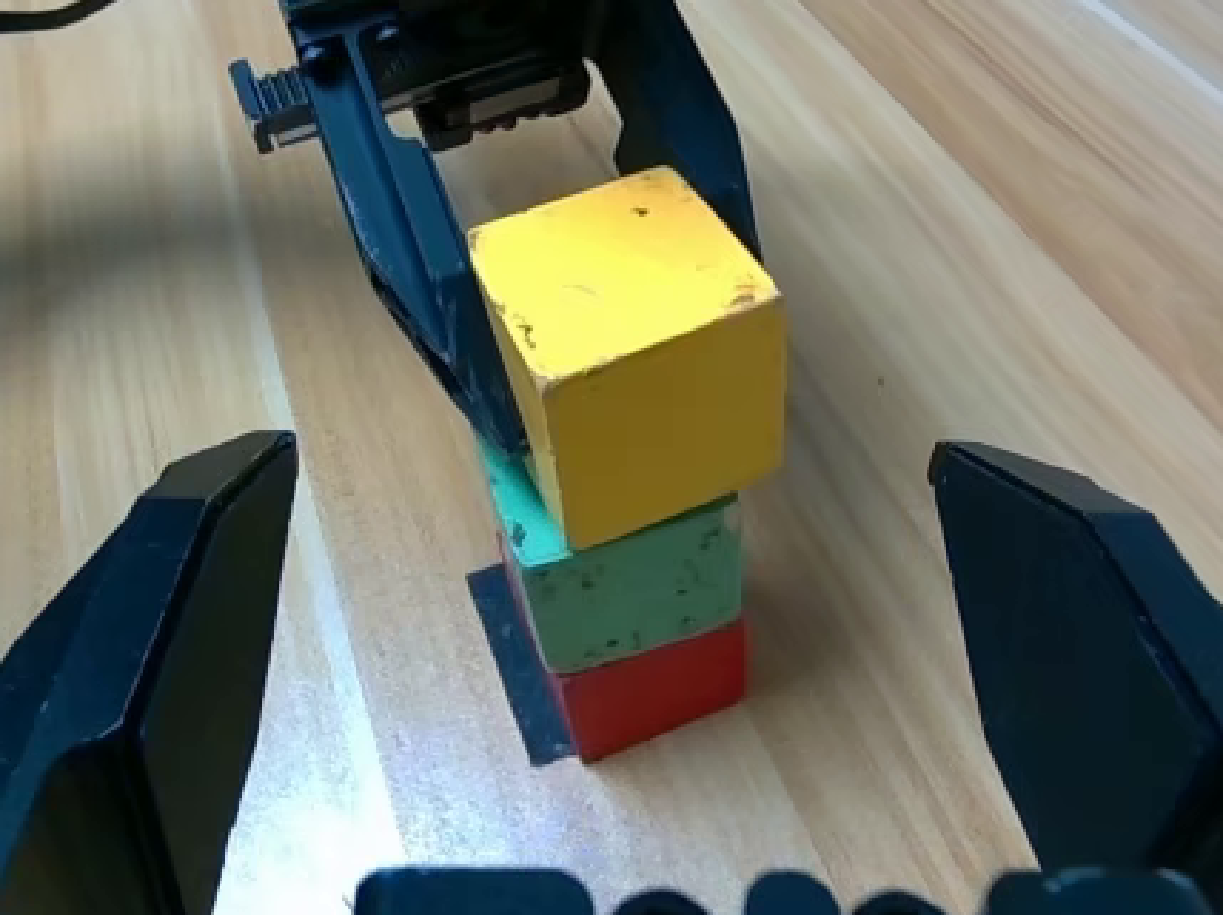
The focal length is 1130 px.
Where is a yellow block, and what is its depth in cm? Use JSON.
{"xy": [651, 406], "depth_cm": 17.1}
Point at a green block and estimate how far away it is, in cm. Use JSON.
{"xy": [620, 582], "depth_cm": 19.9}
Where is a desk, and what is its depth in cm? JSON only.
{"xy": [907, 223], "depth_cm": 33.0}
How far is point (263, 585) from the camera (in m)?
0.115
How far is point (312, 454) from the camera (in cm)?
30.8
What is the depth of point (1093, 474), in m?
0.265
